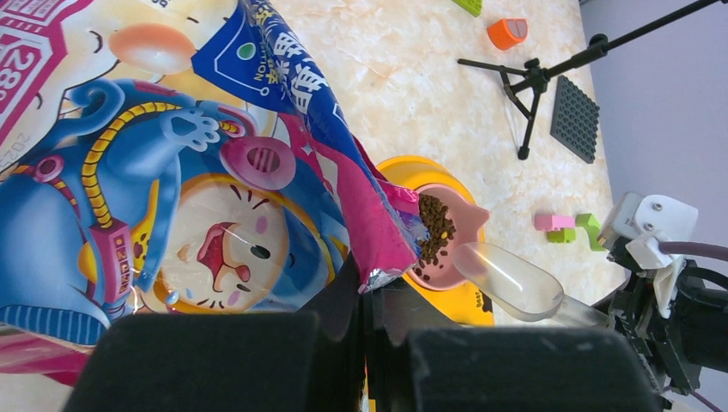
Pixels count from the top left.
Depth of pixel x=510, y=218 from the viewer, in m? Around 0.586 meters
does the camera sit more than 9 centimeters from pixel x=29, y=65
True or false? True
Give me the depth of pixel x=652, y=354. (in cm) Around 27.8 centimeters
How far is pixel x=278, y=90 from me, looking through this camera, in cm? Around 16.1 centimeters
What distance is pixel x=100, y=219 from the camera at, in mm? Around 137 millimeters
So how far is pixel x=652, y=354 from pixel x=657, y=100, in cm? Around 66.1 centimeters
